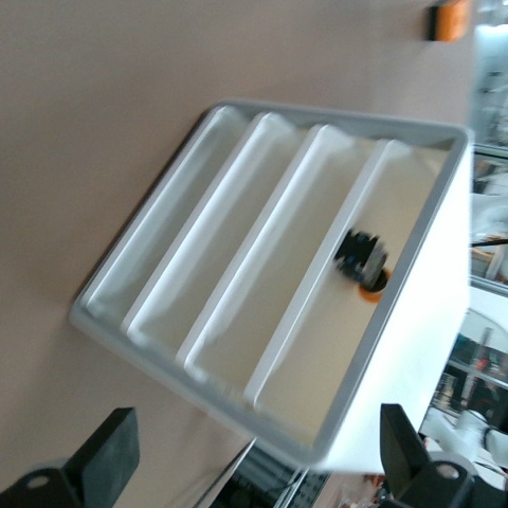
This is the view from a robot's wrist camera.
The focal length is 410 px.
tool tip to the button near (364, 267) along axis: 18.0 centimetres.
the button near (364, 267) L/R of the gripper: Right.
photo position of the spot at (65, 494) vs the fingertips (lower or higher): Lower.
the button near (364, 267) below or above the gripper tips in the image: Above.
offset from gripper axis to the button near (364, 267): 7.4 centimetres to the right, 4.0 centimetres up.
